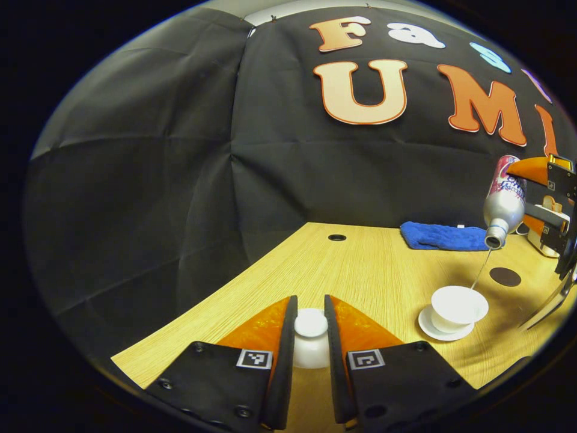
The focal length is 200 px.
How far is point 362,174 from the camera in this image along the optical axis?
58.4 cm

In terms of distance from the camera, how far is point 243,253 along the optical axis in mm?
750

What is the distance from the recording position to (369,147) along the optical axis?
54.0 centimetres

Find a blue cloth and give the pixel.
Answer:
(440, 236)

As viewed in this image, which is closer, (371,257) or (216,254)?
(371,257)

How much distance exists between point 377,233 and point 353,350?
0.57 meters

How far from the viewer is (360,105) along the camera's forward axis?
49.4cm

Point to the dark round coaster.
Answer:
(504,276)

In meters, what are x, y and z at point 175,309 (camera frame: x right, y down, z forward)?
(-0.312, 0.276, 0.394)

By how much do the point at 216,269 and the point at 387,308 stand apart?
521 mm

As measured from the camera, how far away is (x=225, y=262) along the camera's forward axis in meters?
0.63

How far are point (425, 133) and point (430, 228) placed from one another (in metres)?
0.35

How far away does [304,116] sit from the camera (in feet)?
1.86

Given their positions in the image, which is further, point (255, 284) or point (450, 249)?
point (450, 249)

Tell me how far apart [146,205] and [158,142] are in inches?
6.83

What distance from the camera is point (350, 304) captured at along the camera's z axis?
254 millimetres

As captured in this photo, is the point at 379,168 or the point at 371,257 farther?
the point at 379,168

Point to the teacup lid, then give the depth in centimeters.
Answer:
(310, 345), 8.5 centimeters

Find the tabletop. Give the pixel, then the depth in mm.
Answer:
[354, 271], 358 mm

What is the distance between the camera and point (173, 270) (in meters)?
0.42

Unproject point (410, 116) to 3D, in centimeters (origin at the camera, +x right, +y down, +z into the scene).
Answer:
(37.0, -36.2, 43.7)
